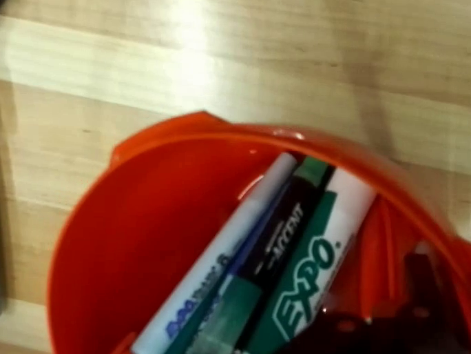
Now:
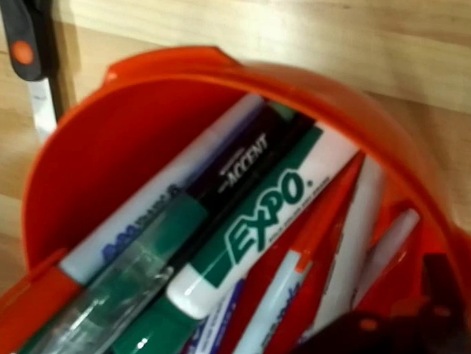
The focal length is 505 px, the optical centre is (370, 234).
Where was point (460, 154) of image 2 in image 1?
[456, 215]
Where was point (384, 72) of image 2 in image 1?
[374, 132]
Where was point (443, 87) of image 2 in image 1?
[437, 147]
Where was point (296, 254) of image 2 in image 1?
hidden
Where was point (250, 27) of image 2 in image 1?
[223, 85]
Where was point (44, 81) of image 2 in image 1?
out of view
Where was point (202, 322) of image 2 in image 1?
out of view
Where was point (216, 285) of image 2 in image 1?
out of view
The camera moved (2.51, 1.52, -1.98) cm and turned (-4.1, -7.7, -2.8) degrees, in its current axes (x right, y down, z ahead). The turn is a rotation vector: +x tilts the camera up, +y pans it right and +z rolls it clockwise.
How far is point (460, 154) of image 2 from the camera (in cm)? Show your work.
Match in image 1: (456, 215)
Lens distortion: small
With the camera's turn undone = (456, 215) rotated by (4.1, 7.7, 2.8) degrees = (530, 183)
Disparity in x = 530 - 460 = 70 px
Pixels from centre = 530 - 370 = 160 px
Depth = (focal length × move right - pixels from centre × move ahead) / disparity = (505 × 2.51 - 160 × (-1.98)) / 70 = (1267.55 - (-316.8)) / 70 = 1584.35 / 70 = 22.6 cm
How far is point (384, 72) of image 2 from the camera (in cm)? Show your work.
Match in image 1: (374, 132)
Lens distortion: small
With the camera's turn undone = (374, 132) rotated by (4.1, 7.7, 2.8) degrees = (449, 94)
Disparity in x = 449 - 384 = 65 px
Pixels from centre = 449 - 370 = 79 px
Depth = (focal length × move right - pixels from centre × move ahead) / disparity = (505 × 2.51 - 79 × (-1.98)) / 65 = (1267.55 - (-156.42)) / 65 = 1423.97 / 65 = 21.9 cm
